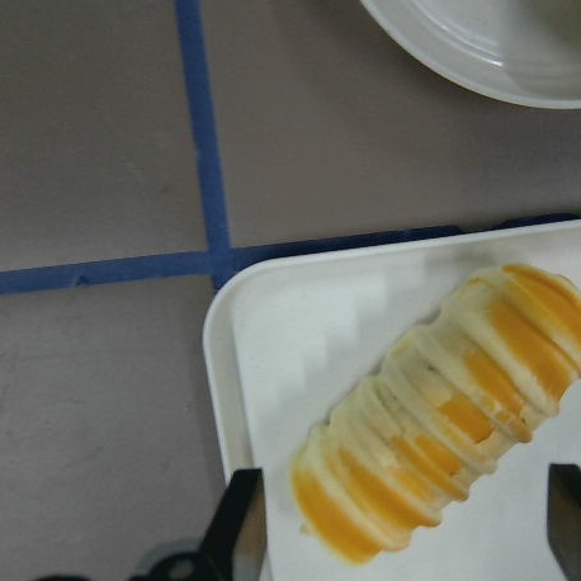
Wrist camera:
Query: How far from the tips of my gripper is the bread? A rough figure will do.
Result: The gap between the jaw tips and the bread is about 7 cm.
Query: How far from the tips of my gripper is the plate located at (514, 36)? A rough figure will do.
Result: The gap between the jaw tips and the plate located at (514, 36) is about 18 cm.
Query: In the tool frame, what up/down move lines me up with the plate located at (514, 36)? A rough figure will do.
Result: The up/down move of the end effector in its own frame that lines it up with the plate located at (514, 36) is 15 cm up.
